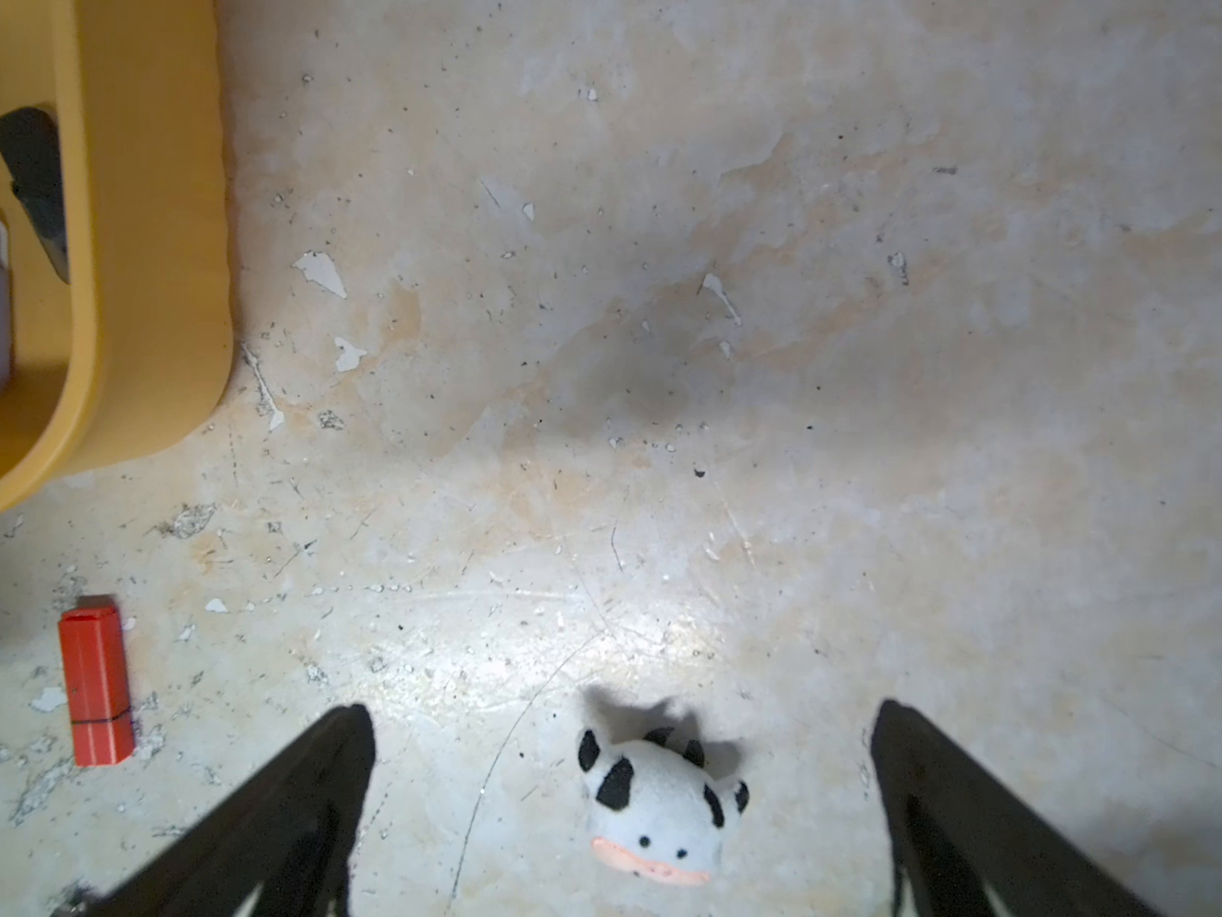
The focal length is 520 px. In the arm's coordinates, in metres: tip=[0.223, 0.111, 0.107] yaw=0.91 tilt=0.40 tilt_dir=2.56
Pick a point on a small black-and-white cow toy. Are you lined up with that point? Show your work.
Small black-and-white cow toy: pixel (664, 814)
Going straight down, the gripper lands at: (611, 570)
Gap right in the image ≈ 0.018 m
Gap up in the image ≈ -0.072 m
Image right, in the arm's axes = (cos(yaw), sin(yaw)) = (cos(0.91), sin(0.91)) = (0.614, 0.790)
Image up, in the arm's axes = (-sin(yaw), cos(yaw)) = (-0.790, 0.614)
Move = gap right × image right + gap up × image up = 0.018 × (0.614, 0.790) + (-0.072) × (-0.790, 0.614) = (0.068, -0.030) m
Target = tip + move = (0.223, 0.111) + (0.068, -0.030) = (0.291, 0.081) m
Distance to move = √(0.068² + (-0.030)²) = 0.074 m
Lined up (within 0.02 m)? 0.074 ≥ 0.02, so no
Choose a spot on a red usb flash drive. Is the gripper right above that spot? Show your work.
Red usb flash drive: pixel (93, 655)
Going straight down, the gripper lands at: (611, 570)
Gap right in the image ≈ -0.192 m
Gap up in the image ≈ -0.030 m
Image right, in the arm's axes = (cos(yaw), sin(yaw)) = (cos(0.91), sin(0.91)) = (0.614, 0.790)
Image up, in the arm's axes = (-sin(yaw), cos(yaw)) = (-0.790, 0.614)
Move = gap right × image right + gap up × image up = -0.192 × (0.614, 0.790) + (-0.030) × (-0.790, 0.614) = (-0.094, -0.170) m
Target = tip + move = (0.223, 0.111) + (-0.094, -0.170) = (0.129, -0.059) m
Distance to move = √((-0.094)² + (-0.170)²) = 0.194 m
Lined up (within 0.02 m)? 0.194 ≥ 0.02, so no
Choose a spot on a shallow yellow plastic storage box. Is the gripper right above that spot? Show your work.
Shallow yellow plastic storage box: pixel (103, 51)
Going straight down, the gripper lands at: (611, 570)
Gap right in the image ≈ -0.125 m
Gap up in the image ≈ 0.137 m
Image right, in the arm's axes = (cos(yaw), sin(yaw)) = (cos(0.91), sin(0.91)) = (0.614, 0.790)
Image up, in the arm's axes = (-sin(yaw), cos(yaw)) = (-0.790, 0.614)
Move = gap right × image right + gap up × image up = -0.125 × (0.614, 0.790) + 0.137 × (-0.790, 0.614) = (-0.185, -0.015) m
Target = tip + move = (0.223, 0.111) + (-0.185, -0.015) = (0.038, 0.096) m
Distance to move = √((-0.185)² + (-0.015)²) = 0.186 m
Lined up (within 0.02 m)? 0.186 ≥ 0.02, so no
